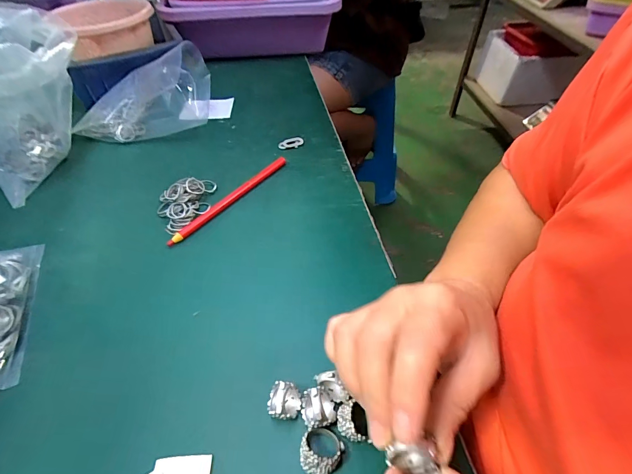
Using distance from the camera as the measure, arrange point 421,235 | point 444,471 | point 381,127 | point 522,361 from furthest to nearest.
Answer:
point 421,235 > point 381,127 > point 522,361 > point 444,471

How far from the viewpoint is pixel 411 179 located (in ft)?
4.654

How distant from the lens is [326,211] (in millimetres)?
373

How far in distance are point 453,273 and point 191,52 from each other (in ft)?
1.450

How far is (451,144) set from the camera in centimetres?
154.2

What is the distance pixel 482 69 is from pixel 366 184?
732 mm

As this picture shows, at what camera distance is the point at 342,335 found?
18.9 cm

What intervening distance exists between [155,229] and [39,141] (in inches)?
9.25

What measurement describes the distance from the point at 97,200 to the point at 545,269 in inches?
17.20

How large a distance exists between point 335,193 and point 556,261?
0.237 meters

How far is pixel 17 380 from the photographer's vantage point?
0.260 m

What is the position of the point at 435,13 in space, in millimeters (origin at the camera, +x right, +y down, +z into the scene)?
(690, -1295, 1962)

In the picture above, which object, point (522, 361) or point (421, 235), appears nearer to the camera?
point (522, 361)

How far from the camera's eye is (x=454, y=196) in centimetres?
140.0

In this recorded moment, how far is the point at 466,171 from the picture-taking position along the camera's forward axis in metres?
1.409

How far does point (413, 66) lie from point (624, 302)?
6.768 ft

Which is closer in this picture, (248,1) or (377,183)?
(248,1)

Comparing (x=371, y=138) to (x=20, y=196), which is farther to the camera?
(x=371, y=138)

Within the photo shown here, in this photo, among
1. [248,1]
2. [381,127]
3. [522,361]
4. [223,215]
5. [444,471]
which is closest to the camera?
[444,471]

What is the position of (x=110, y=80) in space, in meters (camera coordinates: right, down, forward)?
(-0.296, -0.226, 0.488)

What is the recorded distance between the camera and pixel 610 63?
0.179 metres

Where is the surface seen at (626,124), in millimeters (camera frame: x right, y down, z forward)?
(154, -56, 168)

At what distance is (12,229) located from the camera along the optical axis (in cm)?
36.1
